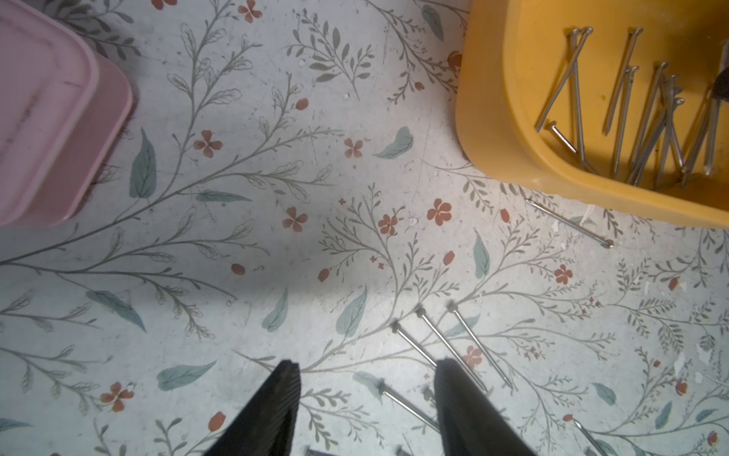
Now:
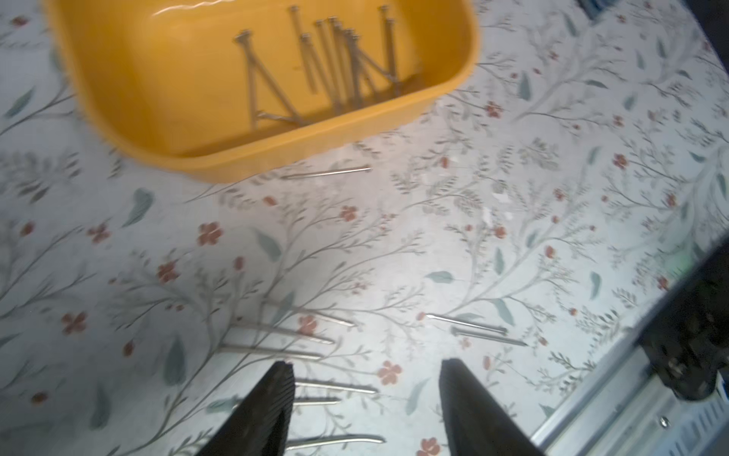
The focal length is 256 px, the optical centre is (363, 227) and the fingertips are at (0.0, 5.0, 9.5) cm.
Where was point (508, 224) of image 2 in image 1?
[693, 386]
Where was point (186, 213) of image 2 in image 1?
[431, 179]
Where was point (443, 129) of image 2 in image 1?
[691, 249]
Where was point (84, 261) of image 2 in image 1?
[329, 166]
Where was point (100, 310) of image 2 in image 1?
[319, 222]
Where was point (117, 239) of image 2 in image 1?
[365, 164]
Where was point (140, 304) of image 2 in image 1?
[352, 239]
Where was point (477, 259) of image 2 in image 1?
[646, 399]
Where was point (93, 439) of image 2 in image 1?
[260, 336]
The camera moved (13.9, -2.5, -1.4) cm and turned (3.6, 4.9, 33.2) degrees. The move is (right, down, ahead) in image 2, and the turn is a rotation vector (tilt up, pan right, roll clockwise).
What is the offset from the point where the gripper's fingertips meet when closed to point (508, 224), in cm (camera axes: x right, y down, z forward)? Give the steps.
In image 1: (693, 386)
Lens distortion: small
Corrected for the turn = (693, 386) rotated by (-3.6, -4.9, -33.2) degrees = (678, 204)
Disparity in x = 678 - 508 = 170 px
Pixels from centre = 678 - 363 = 315 px
Depth = (focal length * move right - pixels from centre * move ahead) / disparity = (256 * 13.9 - 315 * (-1.4)) / 170 = (3558.4 - (-441)) / 170 = 3999.4 / 170 = 23.5 cm
Right of the camera = (x - centre x) * depth / focal length = (508 - 363) * 23.5 / 256 = 13.3 cm
Down from the camera = (y - centre y) * depth / focal length = (224 - 227) * 23.5 / 256 = -0.3 cm
From the fingertips = (right, down, depth) - fingertips = (13.3, -0.3, 23.5) - (0.0, 5.0, 9.5) = (13.3, -5.3, 14.0) cm
If I closed now, would that point be between the fingertips? no
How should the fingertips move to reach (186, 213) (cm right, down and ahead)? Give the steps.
In image 1: (431, 179)
Lens distortion: small
Corrected for the turn = (431, 179) rotated by (-3.6, -4.9, -33.2) degrees = (377, 173)
Disparity in x = 377 - 186 = 191 px
Pixels from centre = 377 - 363 = 14 px
Depth = (focal length * move right - pixels from centre * move ahead) / disparity = (256 * 13.9 - 14 * (-1.4)) / 191 = (3558.4 - (-19.6)) / 191 = 3578 / 191 = 18.7 cm
Right of the camera = (x - centre x) * depth / focal length = (186 - 363) * 18.7 / 256 = -12.9 cm
Down from the camera = (y - centre y) * depth / focal length = (213 - 227) * 18.7 / 256 = -1.0 cm
From the fingertips = (right, down, depth) - fingertips = (-12.9, -1.0, 18.7) - (0.0, 5.0, 9.5) = (-12.9, -6.0, 9.2) cm
If I closed now, would that point be between the fingertips? no
